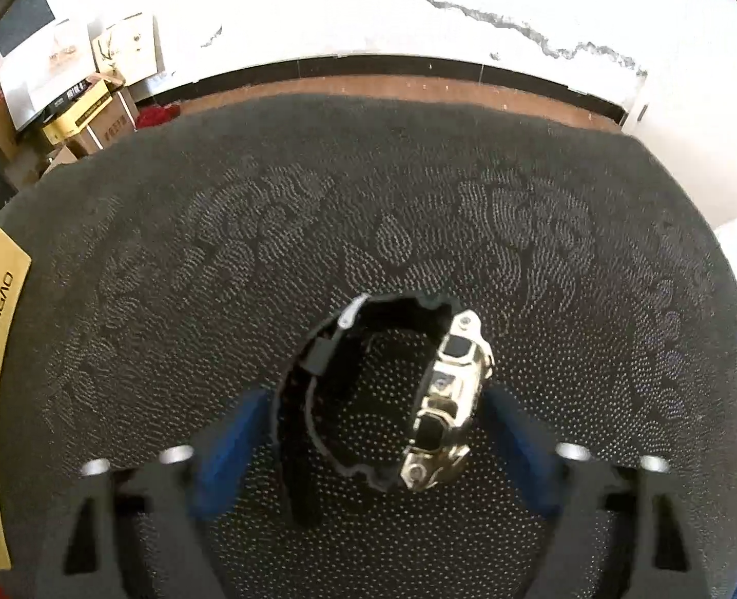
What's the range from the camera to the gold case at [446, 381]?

Depth: 75 mm.

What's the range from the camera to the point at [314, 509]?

97 mm, roughly.

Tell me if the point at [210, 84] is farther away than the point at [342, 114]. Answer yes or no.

yes

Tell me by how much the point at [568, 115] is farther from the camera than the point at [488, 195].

The point at [568, 115] is farther by 863 mm.

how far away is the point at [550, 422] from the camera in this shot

The camera is 109 mm from the point at [550, 422].

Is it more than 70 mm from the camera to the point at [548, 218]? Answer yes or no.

yes

